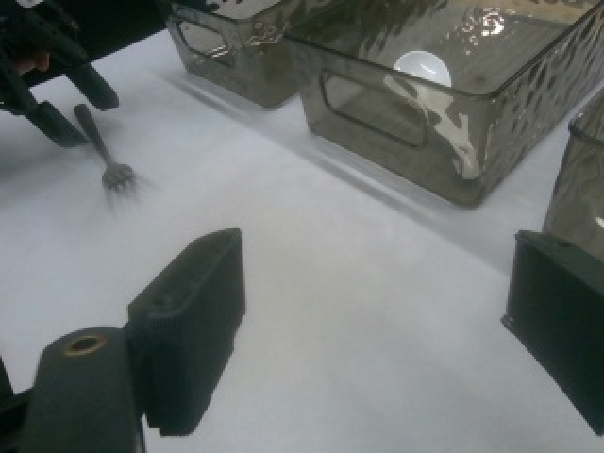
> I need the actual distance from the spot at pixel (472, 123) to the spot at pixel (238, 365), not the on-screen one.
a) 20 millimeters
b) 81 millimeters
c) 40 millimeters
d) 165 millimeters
d
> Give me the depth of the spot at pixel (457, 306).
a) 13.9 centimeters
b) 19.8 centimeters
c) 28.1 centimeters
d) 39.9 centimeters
b
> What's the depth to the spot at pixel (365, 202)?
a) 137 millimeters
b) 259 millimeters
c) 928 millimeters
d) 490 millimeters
b
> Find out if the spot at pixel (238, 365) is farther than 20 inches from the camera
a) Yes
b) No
b
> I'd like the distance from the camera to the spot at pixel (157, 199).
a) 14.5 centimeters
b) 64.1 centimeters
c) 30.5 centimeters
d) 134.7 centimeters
c
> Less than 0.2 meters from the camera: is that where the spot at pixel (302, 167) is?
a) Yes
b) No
b
